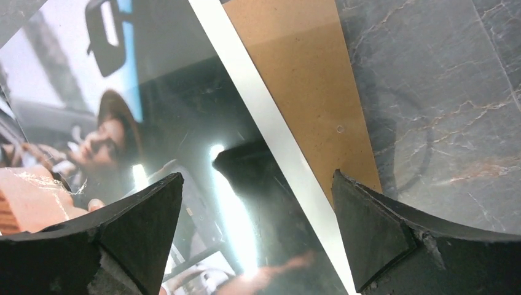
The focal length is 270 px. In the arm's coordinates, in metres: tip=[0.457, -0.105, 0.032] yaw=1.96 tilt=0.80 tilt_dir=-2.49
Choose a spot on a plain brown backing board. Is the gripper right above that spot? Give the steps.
Plain brown backing board: at (288, 30)
Going straight down, the gripper lands at: (264, 171)
Offset right in the picture ≈ 0.016 m
Offset up in the picture ≈ 0.083 m
Picture right, in the arm's axes = (cos(yaw), sin(yaw)) = (cos(1.96), sin(1.96)) = (-0.379, 0.925)
Picture up, in the arm's axes = (-sin(yaw), cos(yaw)) = (-0.925, -0.379)
Move = offset right × picture right + offset up × picture up = 0.016 × (-0.379, 0.925) + 0.083 × (-0.925, -0.379) = (-0.083, -0.017) m
New position = tip + move = (0.457, -0.105) + (-0.083, -0.017) = (0.374, -0.122) m
Length of the move = √((-0.083)² + (-0.017)²) = 0.085 m
Lined up (within 0.02 m)? 0.085 ≥ 0.02, so no
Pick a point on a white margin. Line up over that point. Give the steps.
White margin: at (279, 128)
Going straight down, the gripper lands at: (264, 171)
Offset right in the picture ≈ 0.010 m
Offset up in the picture ≈ 0.027 m
Picture right, in the arm's axes = (cos(yaw), sin(yaw)) = (cos(1.96), sin(1.96)) = (-0.379, 0.925)
Picture up, in the arm's axes = (-sin(yaw), cos(yaw)) = (-0.925, -0.379)
Move = offset right × picture right + offset up × picture up = 0.010 × (-0.379, 0.925) + 0.027 × (-0.925, -0.379) = (-0.029, -0.001) m
New position = tip + move = (0.457, -0.105) + (-0.029, -0.001) = (0.428, -0.106) m
Length of the move = √((-0.029)² + (-0.001)²) = 0.029 m
Lined up to begin with (within 0.02 m)? 0.029 ≥ 0.02, so no
